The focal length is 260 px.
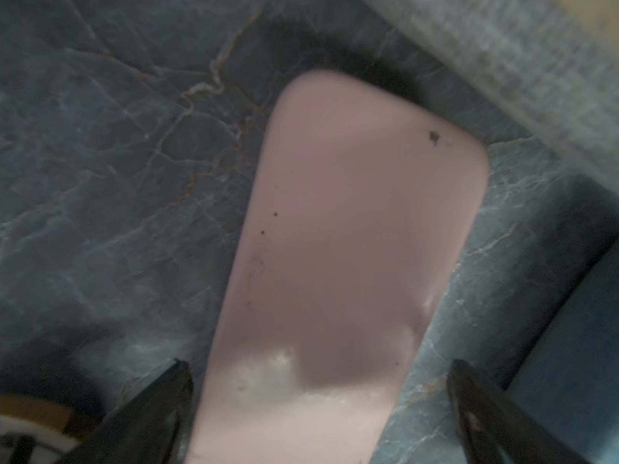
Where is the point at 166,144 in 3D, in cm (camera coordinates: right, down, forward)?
(-5.0, -2.9, 9.2)

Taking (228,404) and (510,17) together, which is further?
(228,404)

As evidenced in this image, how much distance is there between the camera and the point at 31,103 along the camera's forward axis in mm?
84

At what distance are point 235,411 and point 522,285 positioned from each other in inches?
5.46

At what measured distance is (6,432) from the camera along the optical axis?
90 millimetres

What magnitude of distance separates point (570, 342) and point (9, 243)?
228mm

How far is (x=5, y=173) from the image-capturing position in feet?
0.288

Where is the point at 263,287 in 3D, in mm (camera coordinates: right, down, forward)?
(-13, 15, 77)

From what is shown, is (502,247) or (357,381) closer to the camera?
(357,381)

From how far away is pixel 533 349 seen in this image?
134mm

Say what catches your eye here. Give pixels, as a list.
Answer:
- shut pink case (341, 241)

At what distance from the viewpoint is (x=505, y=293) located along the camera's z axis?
5.00 inches

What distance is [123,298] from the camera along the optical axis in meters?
0.103

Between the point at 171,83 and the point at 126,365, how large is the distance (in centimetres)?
10.6

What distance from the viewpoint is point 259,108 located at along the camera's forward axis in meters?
0.092

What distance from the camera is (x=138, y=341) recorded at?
0.356 ft

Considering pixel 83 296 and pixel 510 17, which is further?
pixel 83 296

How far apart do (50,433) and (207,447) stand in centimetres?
5.3
